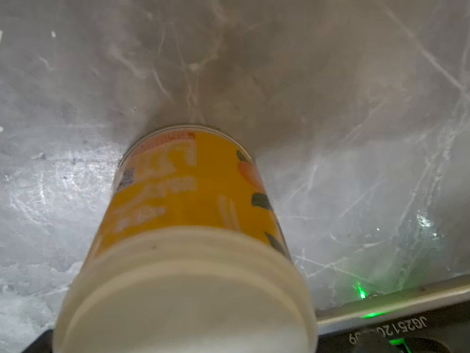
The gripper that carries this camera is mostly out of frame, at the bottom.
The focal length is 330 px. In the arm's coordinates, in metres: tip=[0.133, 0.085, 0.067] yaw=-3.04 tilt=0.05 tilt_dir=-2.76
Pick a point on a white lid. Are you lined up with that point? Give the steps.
White lid: pixel (185, 338)
Going straight down, the gripper lands at: (207, 348)
Error right in the picture ~ -0.006 m
Error up in the picture ~ 0.019 m
Picture right, in the arm's axes = (cos(yaw), sin(yaw)) = (cos(-3.04), sin(-3.04)) = (-0.995, -0.101)
Picture up, in the arm's axes = (-sin(yaw), cos(yaw)) = (0.101, -0.995)
Move = error right * picture right + error up * picture up = -0.006 * (-0.995, -0.101) + 0.019 * (0.101, -0.995) = (0.008, -0.018) m
Goal = tip + move = (0.133, 0.085) + (0.008, -0.018) = (0.141, 0.067) m
Distance to move = sqrt(0.008**2 + (-0.018)**2) = 0.01970 m
Lined up (within 0.02 m)? 0.01970 < 0.02, so yes
